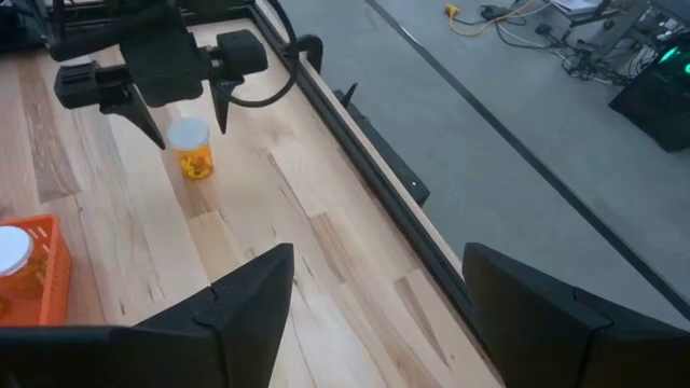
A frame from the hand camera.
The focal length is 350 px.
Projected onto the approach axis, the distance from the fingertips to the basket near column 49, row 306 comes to 0.136 metres.
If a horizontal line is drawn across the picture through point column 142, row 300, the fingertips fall above it.
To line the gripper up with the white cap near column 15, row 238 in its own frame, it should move 0.291 metres left and 0.081 metres down.
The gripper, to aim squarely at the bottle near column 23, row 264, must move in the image down.
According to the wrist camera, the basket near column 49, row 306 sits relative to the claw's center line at 0.128 metres down.
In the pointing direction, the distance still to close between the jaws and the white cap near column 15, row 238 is 0.166 metres.
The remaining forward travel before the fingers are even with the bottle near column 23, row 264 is 0.155 metres.
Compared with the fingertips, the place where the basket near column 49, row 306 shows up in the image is lower.
